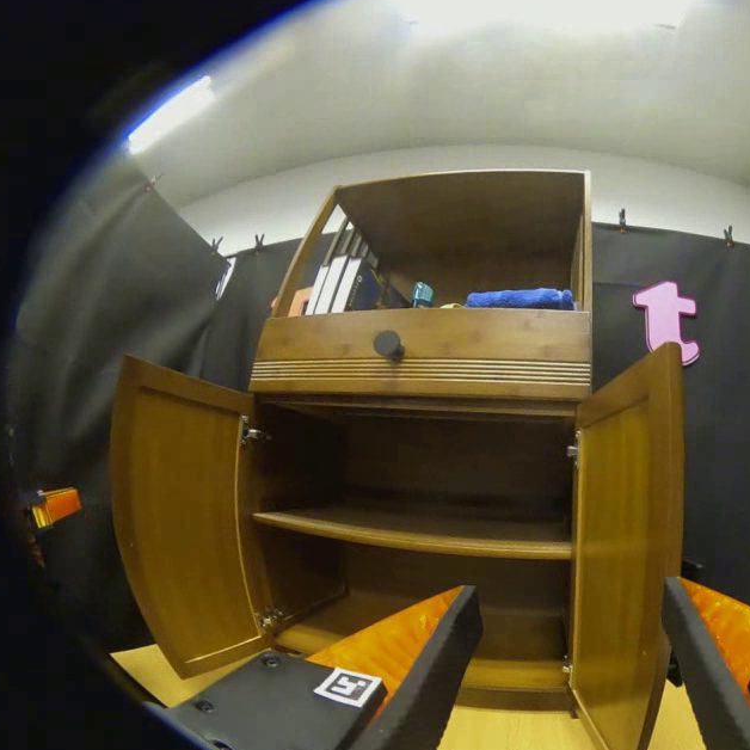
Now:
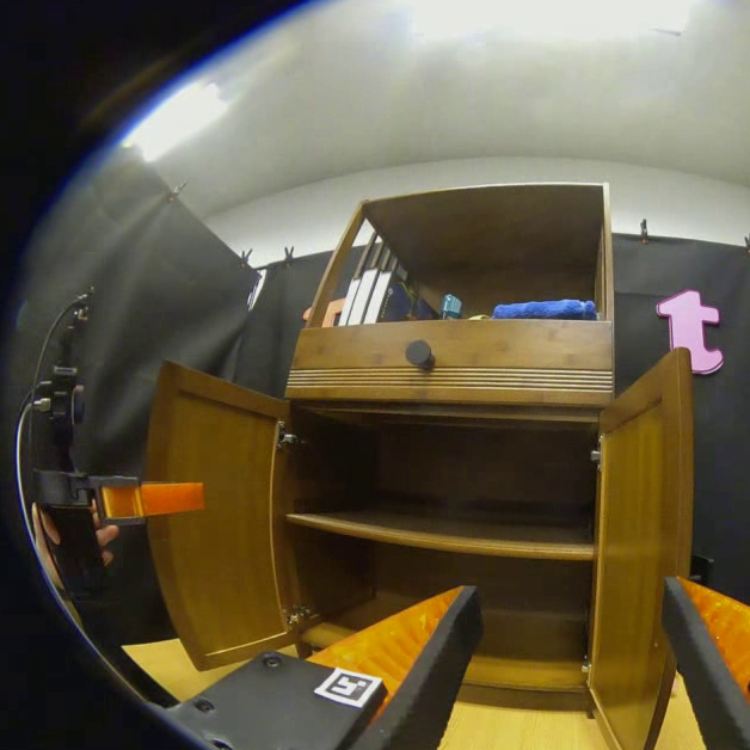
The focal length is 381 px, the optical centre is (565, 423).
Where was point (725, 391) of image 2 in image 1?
[700, 383]
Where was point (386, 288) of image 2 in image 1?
[355, 275]
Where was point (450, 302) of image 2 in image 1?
[422, 290]
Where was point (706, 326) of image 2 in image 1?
[682, 318]
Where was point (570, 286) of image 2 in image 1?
[545, 274]
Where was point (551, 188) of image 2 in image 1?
[529, 175]
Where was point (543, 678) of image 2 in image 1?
[523, 679]
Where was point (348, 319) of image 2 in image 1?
[315, 308]
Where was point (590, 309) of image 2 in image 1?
[567, 299]
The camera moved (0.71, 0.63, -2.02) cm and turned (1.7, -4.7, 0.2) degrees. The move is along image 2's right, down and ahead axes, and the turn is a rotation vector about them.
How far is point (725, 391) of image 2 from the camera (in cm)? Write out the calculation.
Same point in image 1: (700, 383)
Lens distortion: too large to triangulate
Estimated depth ~ 84.9 cm
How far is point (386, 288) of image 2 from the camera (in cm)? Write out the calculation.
Same point in image 1: (355, 275)
Lens distortion: too large to triangulate
Estimated depth ~ 60.5 cm
